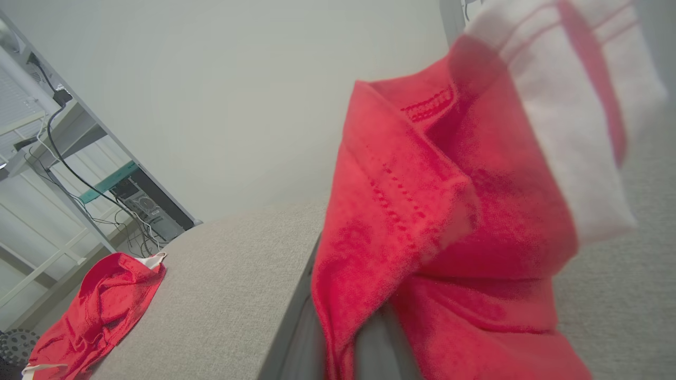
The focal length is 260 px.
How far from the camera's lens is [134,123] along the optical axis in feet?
2.51

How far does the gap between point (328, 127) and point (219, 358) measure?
0.51 metres

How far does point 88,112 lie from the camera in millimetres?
779

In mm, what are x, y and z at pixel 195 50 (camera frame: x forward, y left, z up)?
(577, 318, 358)

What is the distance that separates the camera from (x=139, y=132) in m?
0.78

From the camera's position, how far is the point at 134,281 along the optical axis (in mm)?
379

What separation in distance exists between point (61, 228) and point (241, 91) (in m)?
2.39

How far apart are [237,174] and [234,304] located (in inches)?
23.40

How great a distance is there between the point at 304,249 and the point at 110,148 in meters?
2.62

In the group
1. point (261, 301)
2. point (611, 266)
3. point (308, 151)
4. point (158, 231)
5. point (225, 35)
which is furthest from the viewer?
point (158, 231)

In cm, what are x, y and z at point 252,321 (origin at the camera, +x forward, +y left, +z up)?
(23.4, 7.7, -10.0)

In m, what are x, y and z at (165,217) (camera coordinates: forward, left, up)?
(1.571, 1.043, -0.043)

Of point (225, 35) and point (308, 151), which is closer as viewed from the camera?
point (225, 35)

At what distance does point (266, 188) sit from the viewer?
796 mm

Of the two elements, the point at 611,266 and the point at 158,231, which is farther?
the point at 158,231

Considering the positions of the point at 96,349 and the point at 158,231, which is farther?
the point at 158,231

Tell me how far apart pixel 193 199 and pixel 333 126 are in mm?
614

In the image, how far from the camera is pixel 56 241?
75.40 inches

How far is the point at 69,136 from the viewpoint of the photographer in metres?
0.97

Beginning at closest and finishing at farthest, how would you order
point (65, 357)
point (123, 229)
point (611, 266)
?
point (611, 266), point (65, 357), point (123, 229)

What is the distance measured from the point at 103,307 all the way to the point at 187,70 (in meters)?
0.54

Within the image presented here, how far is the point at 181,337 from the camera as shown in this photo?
26.6 centimetres

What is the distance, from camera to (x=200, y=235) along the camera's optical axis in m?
0.49
